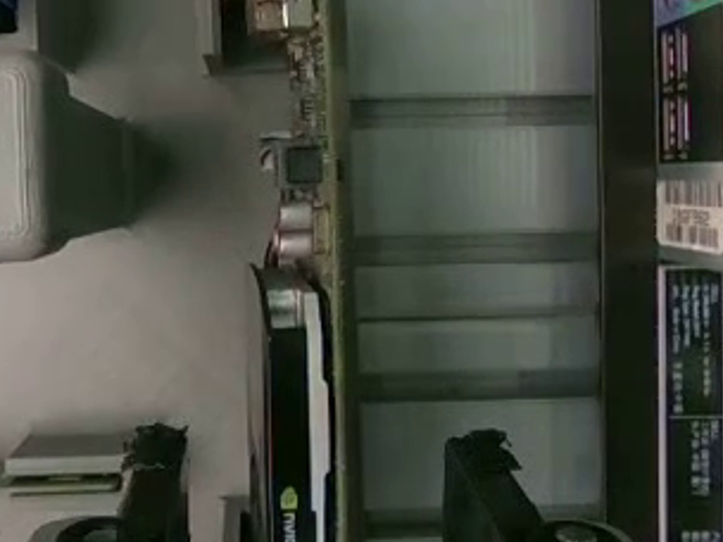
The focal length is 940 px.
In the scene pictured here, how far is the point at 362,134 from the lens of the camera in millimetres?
269

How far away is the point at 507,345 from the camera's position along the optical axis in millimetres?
278

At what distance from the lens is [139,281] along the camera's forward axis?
26.2 cm

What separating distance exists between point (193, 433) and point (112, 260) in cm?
5.4

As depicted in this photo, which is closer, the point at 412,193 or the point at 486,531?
the point at 486,531

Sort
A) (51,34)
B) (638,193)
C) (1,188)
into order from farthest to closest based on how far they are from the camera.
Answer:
1. (638,193)
2. (51,34)
3. (1,188)

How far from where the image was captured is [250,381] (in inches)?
8.17

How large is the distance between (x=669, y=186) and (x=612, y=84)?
31mm

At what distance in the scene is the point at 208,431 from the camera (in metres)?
0.268

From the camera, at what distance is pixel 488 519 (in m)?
0.123

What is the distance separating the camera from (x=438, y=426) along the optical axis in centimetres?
27.9

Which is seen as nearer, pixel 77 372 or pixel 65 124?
pixel 65 124

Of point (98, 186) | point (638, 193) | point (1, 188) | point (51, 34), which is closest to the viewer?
point (1, 188)

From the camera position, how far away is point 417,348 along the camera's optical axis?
0.276 m

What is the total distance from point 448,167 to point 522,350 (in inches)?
2.24

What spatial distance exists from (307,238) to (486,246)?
0.302 ft

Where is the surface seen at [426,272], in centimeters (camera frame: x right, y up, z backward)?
(1.8, 0.0, -27.4)

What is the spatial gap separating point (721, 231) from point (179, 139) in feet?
0.464

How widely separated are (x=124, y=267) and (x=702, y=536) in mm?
175

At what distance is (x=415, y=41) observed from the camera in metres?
0.267

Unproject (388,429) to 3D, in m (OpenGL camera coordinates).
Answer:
(0.007, -0.045, -0.278)

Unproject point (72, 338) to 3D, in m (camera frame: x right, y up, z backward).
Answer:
(-0.082, -0.019, -0.261)

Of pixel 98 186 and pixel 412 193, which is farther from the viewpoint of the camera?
pixel 412 193
